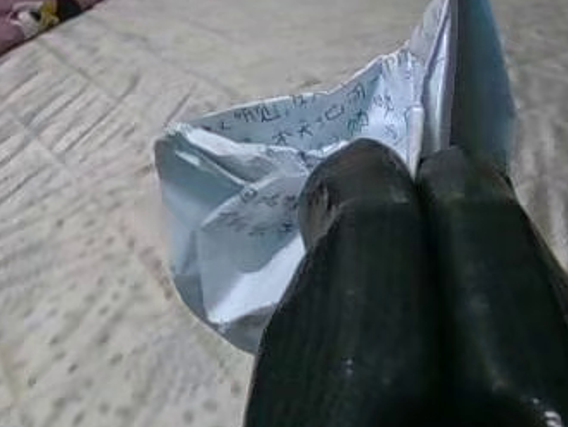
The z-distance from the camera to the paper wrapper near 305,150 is 0.147 meters.
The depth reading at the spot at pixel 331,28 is 0.877 meters.
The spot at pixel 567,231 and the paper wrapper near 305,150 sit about 0.363 meters from each other.
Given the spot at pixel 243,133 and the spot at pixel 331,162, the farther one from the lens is the spot at pixel 243,133.
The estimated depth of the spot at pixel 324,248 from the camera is 0.071 meters.
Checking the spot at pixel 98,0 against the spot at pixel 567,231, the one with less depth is the spot at pixel 567,231.
